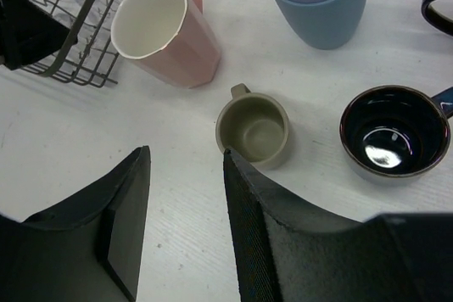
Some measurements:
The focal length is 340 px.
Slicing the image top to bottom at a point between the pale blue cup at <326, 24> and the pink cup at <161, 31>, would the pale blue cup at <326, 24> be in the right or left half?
Right.
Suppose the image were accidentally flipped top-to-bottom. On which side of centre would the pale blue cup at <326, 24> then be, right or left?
Right.
